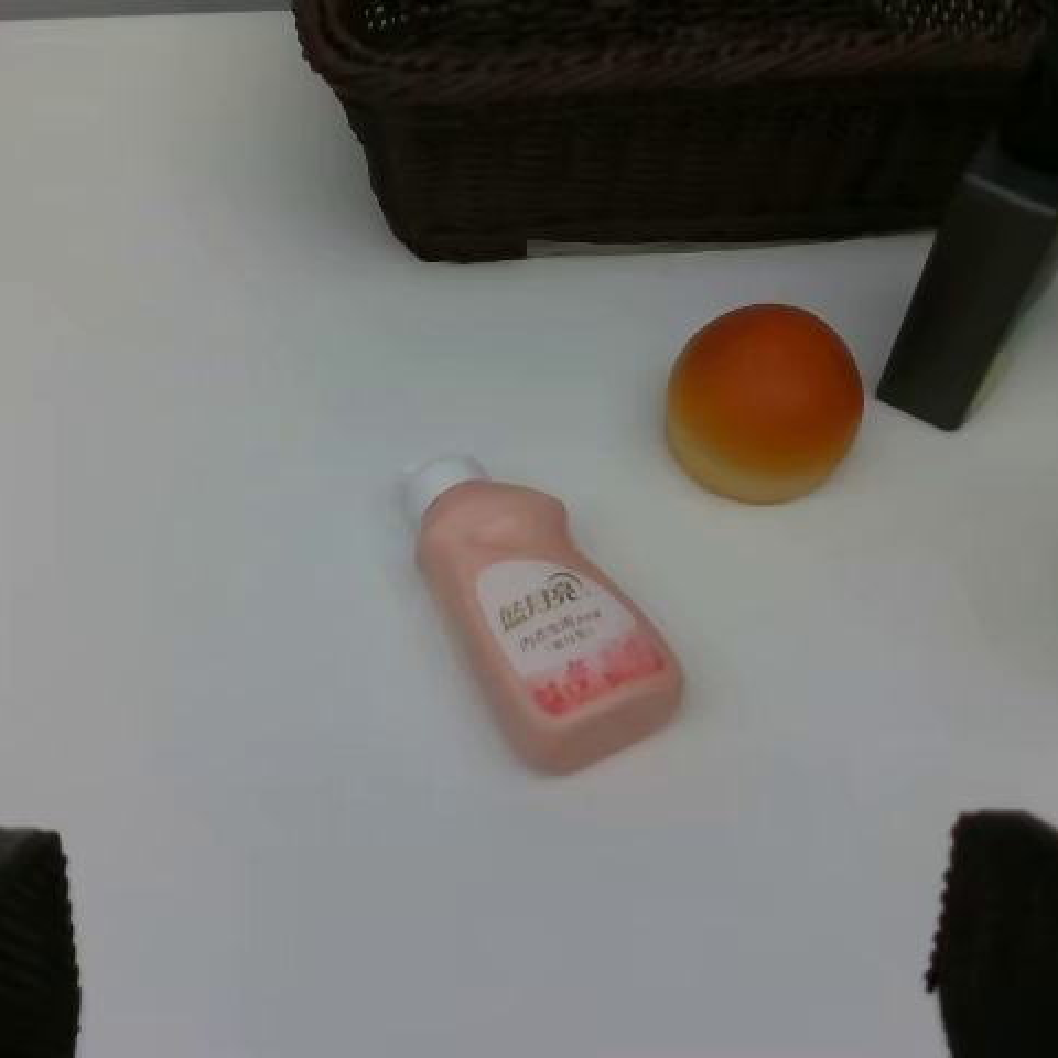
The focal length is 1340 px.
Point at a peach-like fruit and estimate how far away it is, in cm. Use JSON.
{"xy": [761, 404], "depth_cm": 44.8}
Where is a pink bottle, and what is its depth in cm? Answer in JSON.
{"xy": [543, 649], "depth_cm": 40.5}
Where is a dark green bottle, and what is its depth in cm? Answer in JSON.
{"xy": [999, 265], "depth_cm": 43.1}
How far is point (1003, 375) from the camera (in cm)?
51.2
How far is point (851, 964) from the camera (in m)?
0.38
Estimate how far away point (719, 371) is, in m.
0.46
